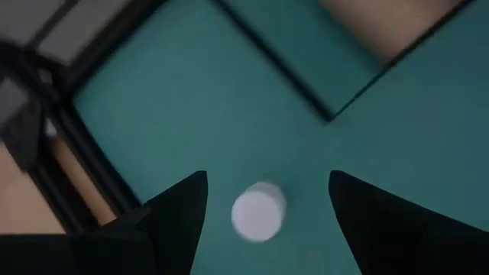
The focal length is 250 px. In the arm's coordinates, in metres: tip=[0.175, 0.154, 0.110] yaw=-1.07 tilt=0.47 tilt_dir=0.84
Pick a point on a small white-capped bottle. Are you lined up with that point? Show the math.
Small white-capped bottle: pixel (259, 212)
Where the gripper would land: (279, 173)
Offset right in the image ~ -0.010 m
Offset up in the image ~ -0.020 m
Image right, in the arm's axes = (cos(yaw), sin(yaw)) = (cos(-1.07), sin(-1.07)) = (0.480, -0.877)
Image up, in the arm's axes = (-sin(yaw), cos(yaw)) = (0.877, 0.480)
Move = offset right * image right + offset up * image up = -0.010 * (0.480, -0.877) + (-0.020) * (0.877, 0.480) = (-0.022, -0.001) m
Goal = tip + move = (0.175, 0.154) + (-0.022, -0.001) = (0.153, 0.153) m
Distance to move = sqrt((-0.022)**2 + (-0.001)**2) = 0.022 m
Lined up (within 0.02 m)? 0.022 >= 0.02, so no
